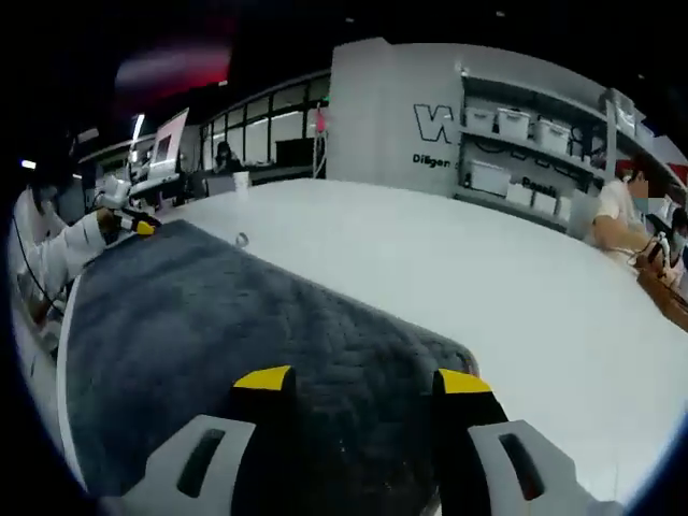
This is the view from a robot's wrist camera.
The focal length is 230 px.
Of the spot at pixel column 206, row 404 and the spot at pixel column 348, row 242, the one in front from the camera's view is the spot at pixel column 206, row 404.
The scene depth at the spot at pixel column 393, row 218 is 23.3 inches.
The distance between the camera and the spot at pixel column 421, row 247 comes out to 16.3 inches.
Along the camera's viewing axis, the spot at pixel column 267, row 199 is 29.8 inches out.
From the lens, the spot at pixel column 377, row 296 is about 10.1 inches away.
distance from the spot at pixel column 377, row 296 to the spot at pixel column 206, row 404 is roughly 8.0 inches
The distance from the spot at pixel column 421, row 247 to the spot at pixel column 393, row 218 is 7.9 inches.
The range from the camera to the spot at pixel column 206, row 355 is 5.4 inches.
